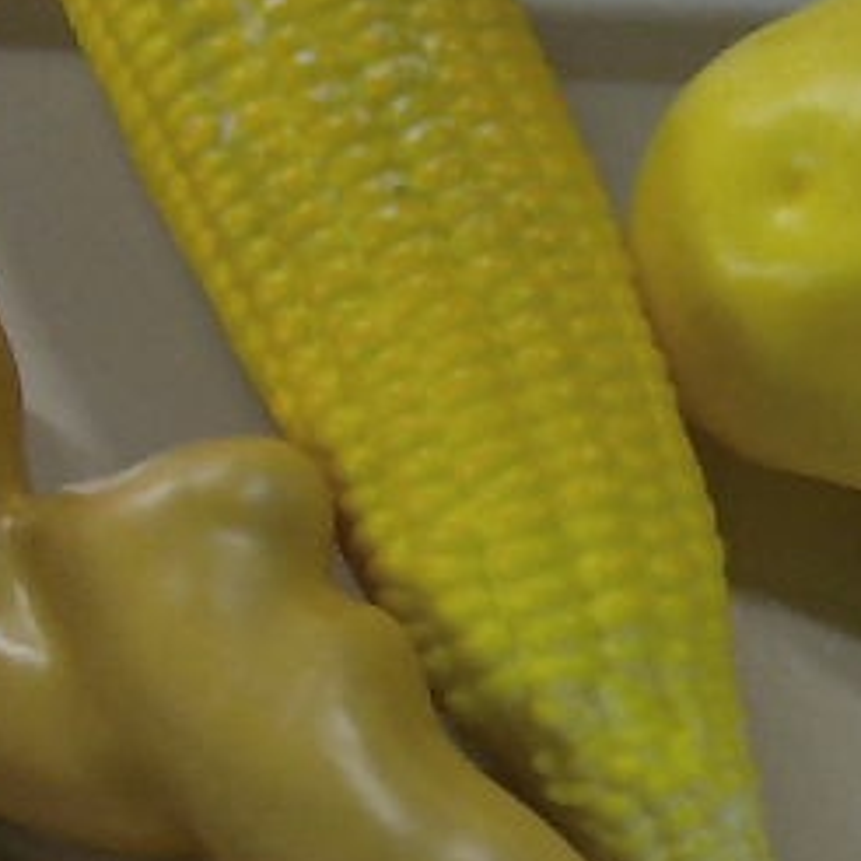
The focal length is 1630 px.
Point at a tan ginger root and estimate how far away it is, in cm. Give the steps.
Pixel: (124, 663)
Endpoints: (51, 835), (301, 455)
Size in the image = √((301 - 51)² + (835 - 455)²) = 455 px
True size ≈ 4.5 cm
Distance from the camera = focal length × true size / size in the image = 1630 × 4.5 / 455 = 16.1 cm
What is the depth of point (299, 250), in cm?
17.3
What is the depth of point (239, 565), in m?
0.15
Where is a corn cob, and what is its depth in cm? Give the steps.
Pixel: (309, 43)
Endpoints: (254, 375), (608, 198)
Size in the image = √((608 - 254)² + (375 - 198)²) = 396 px
True size ≈ 4.4 cm
Distance from the camera = focal length × true size / size in the image = 1630 × 4.4 / 396 = 18.1 cm
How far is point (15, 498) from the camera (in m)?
0.17
